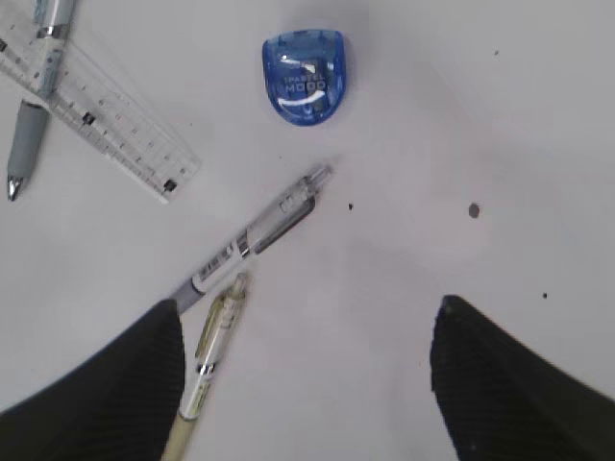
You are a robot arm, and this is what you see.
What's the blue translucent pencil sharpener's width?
0.035 metres.
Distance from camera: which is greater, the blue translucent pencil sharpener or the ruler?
The ruler.
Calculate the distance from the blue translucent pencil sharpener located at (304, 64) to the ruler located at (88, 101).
0.113 metres.
